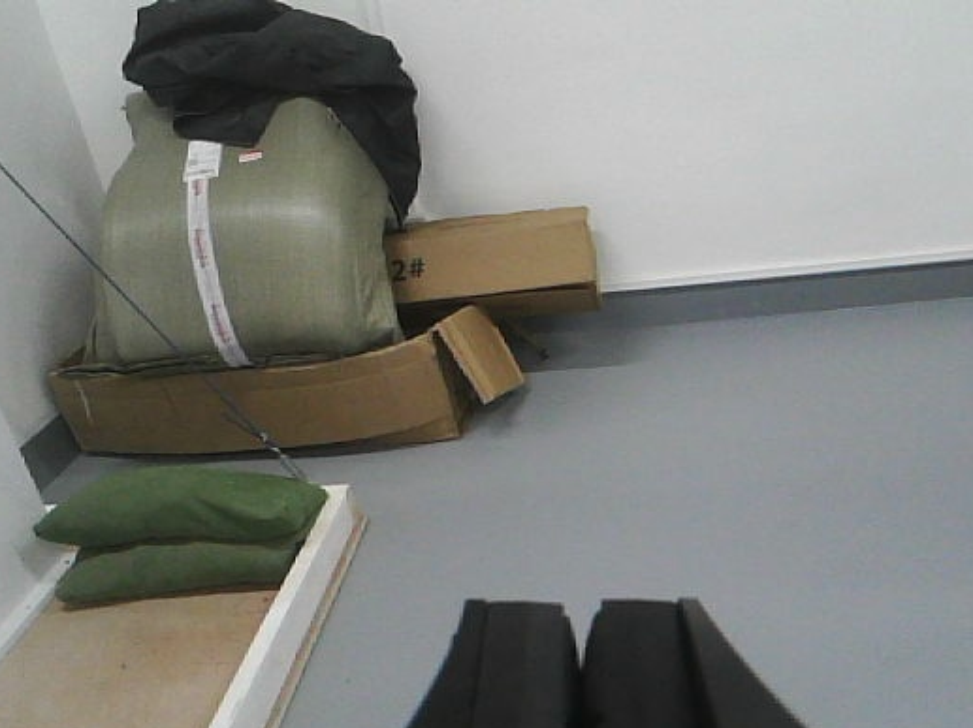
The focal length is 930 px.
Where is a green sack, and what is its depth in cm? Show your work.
Pixel: (170, 503)
Endpoints: (53, 507), (324, 502)
Size in the image = √((324 − 53)² + (507 − 502)²) = 271 px
True size ≈ 45.9 cm
Distance = focal length × true size ÷ size in the image = 930 × 45.9 ÷ 271 = 157.5 cm
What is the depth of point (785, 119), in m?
2.251
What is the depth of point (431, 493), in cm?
191.0
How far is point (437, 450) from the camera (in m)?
2.068
